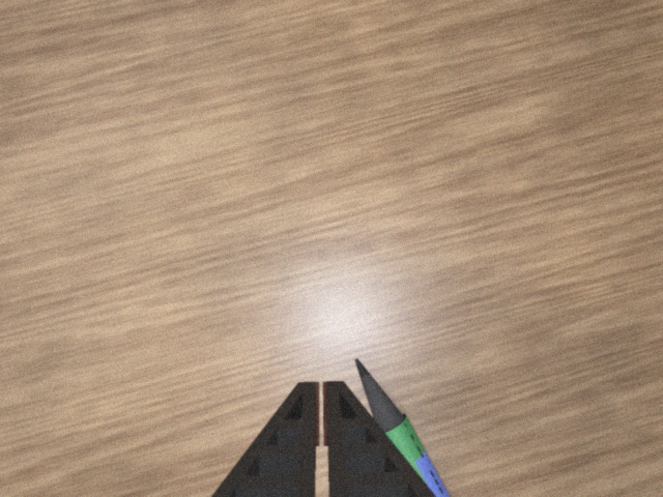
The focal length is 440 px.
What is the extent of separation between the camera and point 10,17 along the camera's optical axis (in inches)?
9.39

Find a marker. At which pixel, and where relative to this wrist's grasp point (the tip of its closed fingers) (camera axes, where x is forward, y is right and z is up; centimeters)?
[400,431], offset (8.1, 3.5, -4.5)

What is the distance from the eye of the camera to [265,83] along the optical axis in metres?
0.237

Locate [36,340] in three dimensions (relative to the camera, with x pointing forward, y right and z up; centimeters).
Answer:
(22.3, -14.8, -4.6)

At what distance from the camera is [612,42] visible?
24.2 cm

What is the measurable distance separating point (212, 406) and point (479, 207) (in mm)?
170

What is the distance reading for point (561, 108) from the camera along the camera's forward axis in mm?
238

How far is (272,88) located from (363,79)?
4.9 centimetres

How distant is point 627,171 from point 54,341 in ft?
1.015

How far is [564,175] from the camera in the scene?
235 mm

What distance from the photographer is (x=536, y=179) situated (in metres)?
0.234

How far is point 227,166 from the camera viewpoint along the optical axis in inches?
9.16

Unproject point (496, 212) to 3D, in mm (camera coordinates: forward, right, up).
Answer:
(232, 87, 19)

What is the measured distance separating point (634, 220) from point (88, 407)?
29.6 cm

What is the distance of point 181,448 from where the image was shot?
0.720 ft
